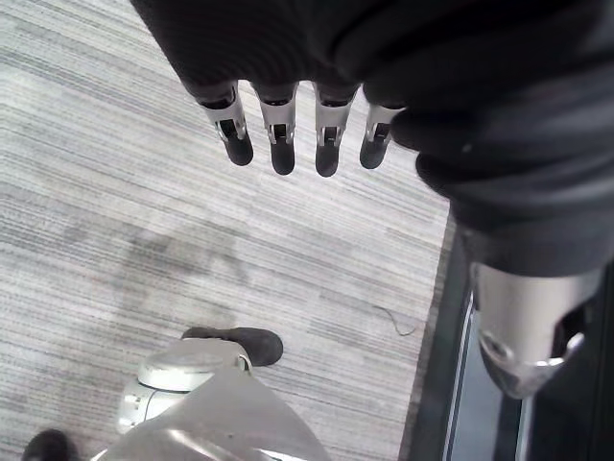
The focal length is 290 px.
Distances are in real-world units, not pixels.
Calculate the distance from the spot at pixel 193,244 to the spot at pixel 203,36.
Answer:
544 millimetres
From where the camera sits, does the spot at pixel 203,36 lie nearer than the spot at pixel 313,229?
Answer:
yes
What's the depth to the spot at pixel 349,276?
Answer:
640 millimetres
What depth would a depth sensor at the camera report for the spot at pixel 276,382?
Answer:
566 millimetres
